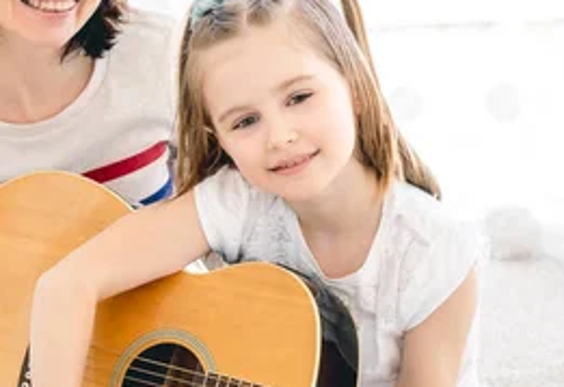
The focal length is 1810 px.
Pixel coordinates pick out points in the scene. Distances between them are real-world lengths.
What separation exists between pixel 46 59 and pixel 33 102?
5 centimetres

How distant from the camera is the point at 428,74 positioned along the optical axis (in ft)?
9.73

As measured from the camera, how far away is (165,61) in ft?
6.45

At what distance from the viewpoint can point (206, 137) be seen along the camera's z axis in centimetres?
178

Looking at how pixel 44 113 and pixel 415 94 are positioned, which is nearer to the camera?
pixel 44 113

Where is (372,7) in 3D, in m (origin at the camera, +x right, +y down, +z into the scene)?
(0.15, -0.31, 3.01)

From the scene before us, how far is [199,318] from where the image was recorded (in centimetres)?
172

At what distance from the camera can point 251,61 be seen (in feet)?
5.55

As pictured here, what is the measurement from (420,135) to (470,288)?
4.19 feet

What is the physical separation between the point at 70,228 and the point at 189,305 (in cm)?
17

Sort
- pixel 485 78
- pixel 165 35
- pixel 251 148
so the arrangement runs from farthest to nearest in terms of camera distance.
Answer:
pixel 485 78
pixel 165 35
pixel 251 148

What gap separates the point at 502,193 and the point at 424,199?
3.96ft

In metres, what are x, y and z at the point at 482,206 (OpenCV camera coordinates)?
(0.31, 0.02, 2.82)

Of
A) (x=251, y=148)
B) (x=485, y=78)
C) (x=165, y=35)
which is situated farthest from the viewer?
(x=485, y=78)

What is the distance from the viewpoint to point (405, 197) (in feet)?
5.74

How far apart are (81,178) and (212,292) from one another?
208mm

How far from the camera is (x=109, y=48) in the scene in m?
1.96

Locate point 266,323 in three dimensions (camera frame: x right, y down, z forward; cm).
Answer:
(-1, 12, 169)

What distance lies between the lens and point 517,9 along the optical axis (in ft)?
9.57

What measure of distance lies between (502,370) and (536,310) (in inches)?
4.2

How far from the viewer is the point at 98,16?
1.95m

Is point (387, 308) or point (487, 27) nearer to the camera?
point (387, 308)

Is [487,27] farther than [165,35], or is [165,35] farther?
[487,27]
